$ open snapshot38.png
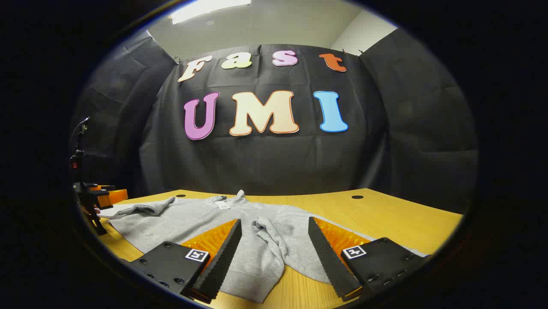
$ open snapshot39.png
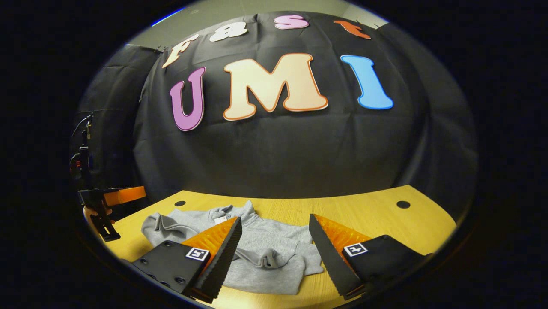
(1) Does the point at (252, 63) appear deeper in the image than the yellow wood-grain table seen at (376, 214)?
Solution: Yep
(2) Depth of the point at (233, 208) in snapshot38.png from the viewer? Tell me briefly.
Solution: Around 43.5 cm.
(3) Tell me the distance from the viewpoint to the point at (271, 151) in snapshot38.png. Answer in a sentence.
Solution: The point at (271, 151) in snapshot38.png sits about 68.9 cm away.
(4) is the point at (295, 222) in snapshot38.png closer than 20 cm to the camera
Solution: Nope
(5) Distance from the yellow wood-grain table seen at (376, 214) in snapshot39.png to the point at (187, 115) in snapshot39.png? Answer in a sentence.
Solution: I get 82.9 cm.
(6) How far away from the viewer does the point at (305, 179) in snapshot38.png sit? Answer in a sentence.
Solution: Its depth is about 66.9 cm.
